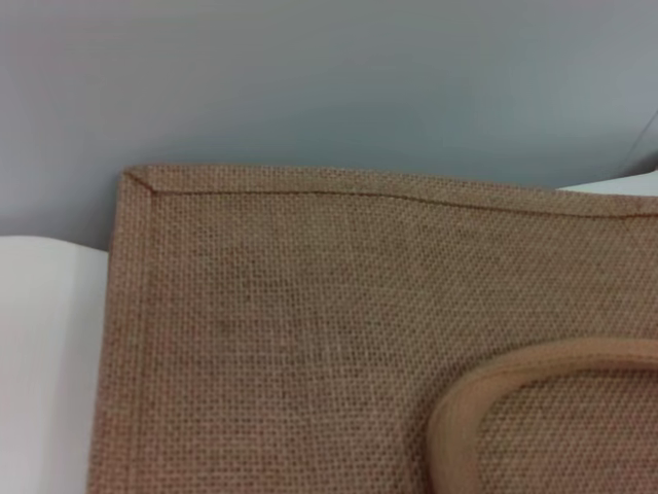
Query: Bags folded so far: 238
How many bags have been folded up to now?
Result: 238 bags
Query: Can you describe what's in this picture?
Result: A brown woven bag with a curved tan handle rests on a white surface in front of a plain grey background.
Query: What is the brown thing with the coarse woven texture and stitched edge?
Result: It looks like a burlap or jute bag.
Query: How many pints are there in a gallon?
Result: There are 8 pints in a gallon.
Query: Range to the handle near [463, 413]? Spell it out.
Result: Twenty-three centimetres.
